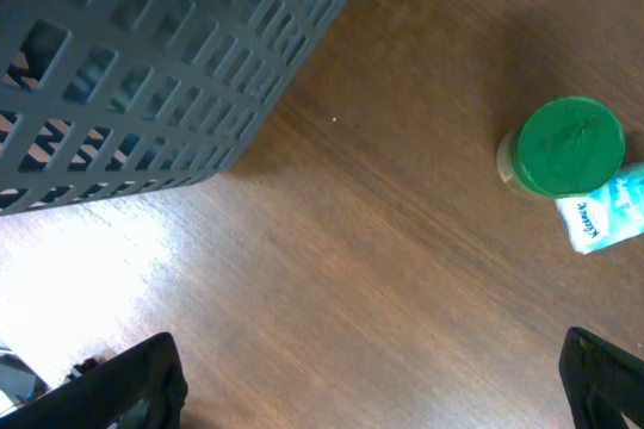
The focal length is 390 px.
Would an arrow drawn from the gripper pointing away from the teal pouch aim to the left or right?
Left
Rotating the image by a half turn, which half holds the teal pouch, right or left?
Left
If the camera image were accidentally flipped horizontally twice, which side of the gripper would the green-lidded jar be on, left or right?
Right
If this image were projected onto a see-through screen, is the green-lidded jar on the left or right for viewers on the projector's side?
Right
